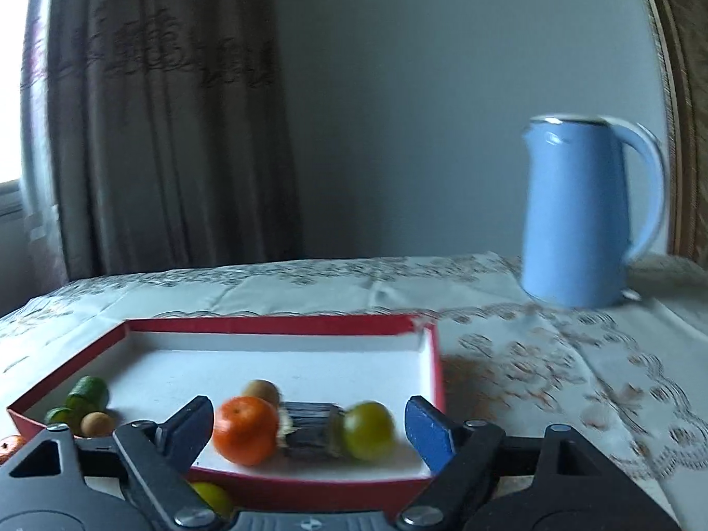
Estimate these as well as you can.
To grasp the green fruit near column 366, row 424, what opening width is needed? Reply in plain English.
Best guess: 0.030 m.
Which is nearer to the camera, would you say: the yellow-green fruit near column 213, row 494 or the green fruit near column 366, row 424? Reply in plain English.
The yellow-green fruit, it seems.
If I'm looking through this camera, how far away is the light blue kettle? Reply in plain English.
About 0.370 m from the camera.
